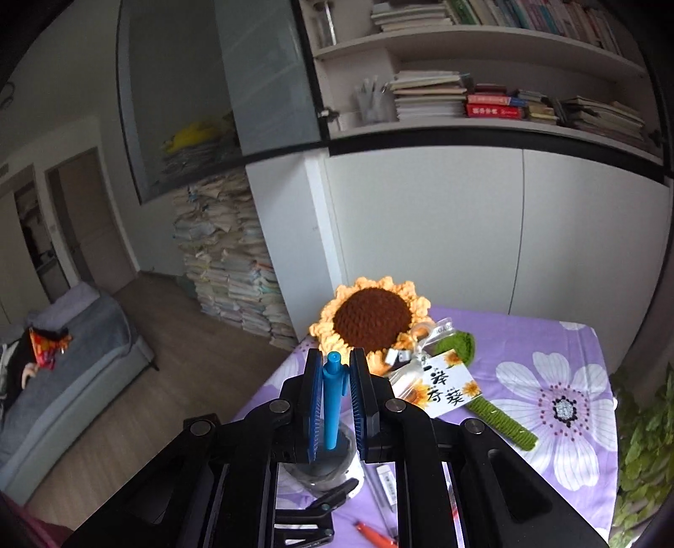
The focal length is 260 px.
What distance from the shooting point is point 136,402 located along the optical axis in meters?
1.02

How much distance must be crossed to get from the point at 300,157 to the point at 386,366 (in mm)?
561

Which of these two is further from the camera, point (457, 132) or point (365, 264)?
point (365, 264)

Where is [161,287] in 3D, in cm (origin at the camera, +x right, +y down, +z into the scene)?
(-188.5, -1.1, 237.5)

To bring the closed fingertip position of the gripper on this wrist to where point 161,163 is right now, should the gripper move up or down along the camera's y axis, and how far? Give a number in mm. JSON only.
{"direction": "up", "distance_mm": 240}

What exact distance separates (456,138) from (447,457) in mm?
648

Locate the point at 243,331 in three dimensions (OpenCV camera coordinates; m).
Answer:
(-0.543, 0.254, 1.466)

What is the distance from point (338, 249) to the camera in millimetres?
817

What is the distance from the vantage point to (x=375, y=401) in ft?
0.26

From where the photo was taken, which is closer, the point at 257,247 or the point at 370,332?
the point at 370,332

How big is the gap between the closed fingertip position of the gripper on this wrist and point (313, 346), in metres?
0.36

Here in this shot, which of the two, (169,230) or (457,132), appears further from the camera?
(169,230)

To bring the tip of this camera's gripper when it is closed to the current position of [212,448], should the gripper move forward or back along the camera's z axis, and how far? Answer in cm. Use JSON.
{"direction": "back", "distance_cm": 7.3}

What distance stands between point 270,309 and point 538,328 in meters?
1.08

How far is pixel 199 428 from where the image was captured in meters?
0.06

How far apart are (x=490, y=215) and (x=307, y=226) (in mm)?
507

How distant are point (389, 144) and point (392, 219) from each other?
0.21m

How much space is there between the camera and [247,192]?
889 mm

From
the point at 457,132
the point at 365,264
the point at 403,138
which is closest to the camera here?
the point at 457,132

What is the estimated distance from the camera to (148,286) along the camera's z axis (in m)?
2.48

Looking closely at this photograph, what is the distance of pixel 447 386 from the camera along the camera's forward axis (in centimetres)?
31.5

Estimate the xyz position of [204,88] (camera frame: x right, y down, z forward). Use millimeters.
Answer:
(-248, -381, 338)

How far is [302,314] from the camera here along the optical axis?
981 millimetres

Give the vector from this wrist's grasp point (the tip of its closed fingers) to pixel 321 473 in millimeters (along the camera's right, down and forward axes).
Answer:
(-13, 129, 60)

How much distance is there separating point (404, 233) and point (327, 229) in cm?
22.9

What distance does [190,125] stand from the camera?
1.125ft

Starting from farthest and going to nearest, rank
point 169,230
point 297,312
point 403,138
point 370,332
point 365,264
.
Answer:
point 169,230 > point 297,312 > point 365,264 > point 403,138 > point 370,332
